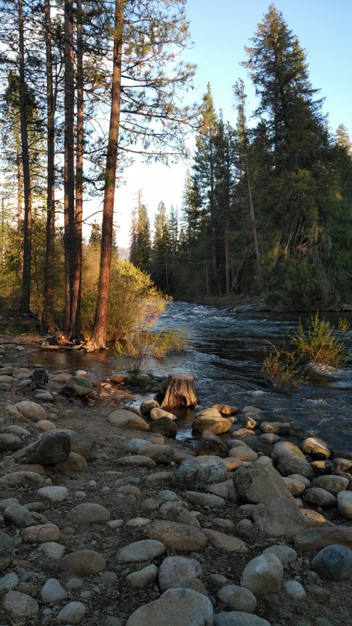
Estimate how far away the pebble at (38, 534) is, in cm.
237.1
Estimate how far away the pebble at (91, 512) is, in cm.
271.3
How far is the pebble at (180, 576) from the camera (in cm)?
215.4
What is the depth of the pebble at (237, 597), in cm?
202.3
